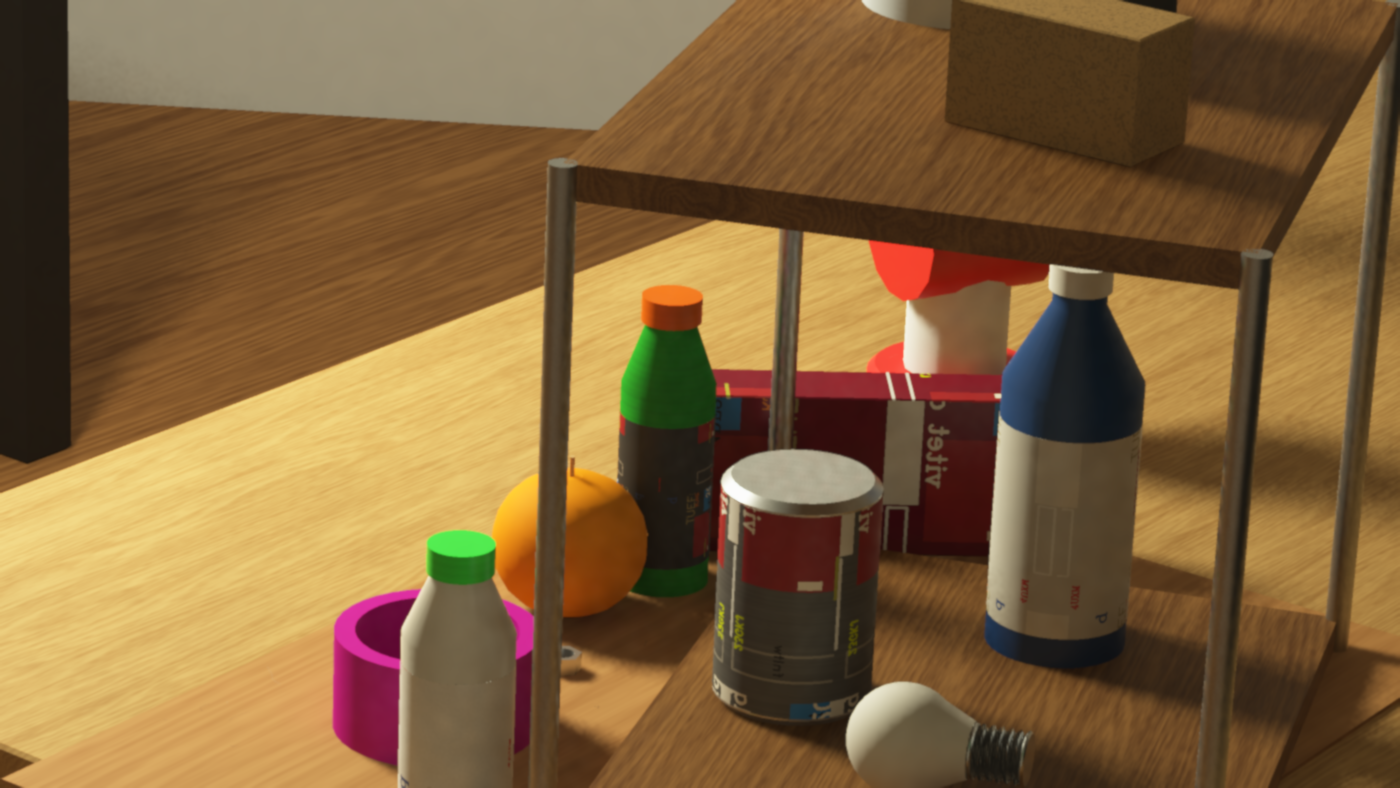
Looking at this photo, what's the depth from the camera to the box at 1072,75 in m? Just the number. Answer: 1.92
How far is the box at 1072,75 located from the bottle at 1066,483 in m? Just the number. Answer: 0.31
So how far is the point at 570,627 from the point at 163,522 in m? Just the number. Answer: 0.24
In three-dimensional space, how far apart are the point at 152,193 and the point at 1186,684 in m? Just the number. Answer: 3.27
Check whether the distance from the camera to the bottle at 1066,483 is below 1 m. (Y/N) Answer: N.
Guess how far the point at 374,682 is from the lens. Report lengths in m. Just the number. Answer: 2.10
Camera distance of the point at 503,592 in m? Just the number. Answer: 2.30
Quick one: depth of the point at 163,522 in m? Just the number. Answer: 2.37
